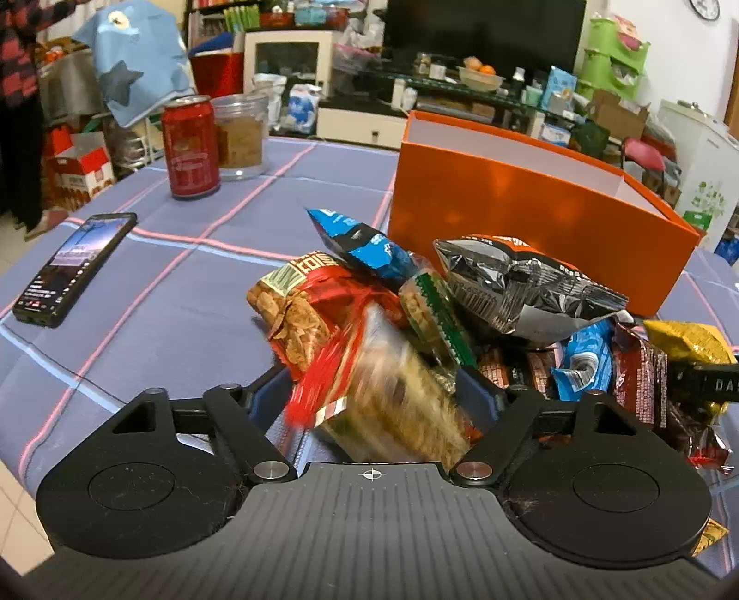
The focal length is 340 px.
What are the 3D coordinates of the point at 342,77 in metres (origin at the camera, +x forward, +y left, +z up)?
(1.524, 0.176, 1.081)

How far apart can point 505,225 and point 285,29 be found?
173.7cm

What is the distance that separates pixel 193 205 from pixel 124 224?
0.086 metres

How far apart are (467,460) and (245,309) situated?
0.660ft

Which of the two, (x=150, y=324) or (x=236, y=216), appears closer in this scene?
(x=150, y=324)

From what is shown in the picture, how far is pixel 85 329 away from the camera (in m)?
0.188

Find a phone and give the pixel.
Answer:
(76, 267)

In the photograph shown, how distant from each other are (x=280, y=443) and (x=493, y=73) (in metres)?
1.724

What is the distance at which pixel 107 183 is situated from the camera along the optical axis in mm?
1043

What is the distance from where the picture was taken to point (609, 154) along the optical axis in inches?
51.53

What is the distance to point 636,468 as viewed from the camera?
0.164 ft

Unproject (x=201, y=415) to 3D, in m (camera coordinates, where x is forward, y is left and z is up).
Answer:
(0.083, 0.049, -0.035)

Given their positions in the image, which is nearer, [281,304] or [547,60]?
[281,304]

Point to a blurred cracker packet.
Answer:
[393, 406]

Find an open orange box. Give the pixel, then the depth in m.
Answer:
(530, 207), 0.229 m

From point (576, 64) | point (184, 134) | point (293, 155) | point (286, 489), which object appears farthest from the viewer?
point (576, 64)

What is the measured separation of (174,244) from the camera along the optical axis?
28.1cm

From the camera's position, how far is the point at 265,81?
1.433 m

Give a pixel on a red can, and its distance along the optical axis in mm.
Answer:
(189, 147), 315 mm

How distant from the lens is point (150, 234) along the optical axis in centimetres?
29.1

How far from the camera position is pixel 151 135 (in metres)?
1.023

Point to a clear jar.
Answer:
[240, 136]
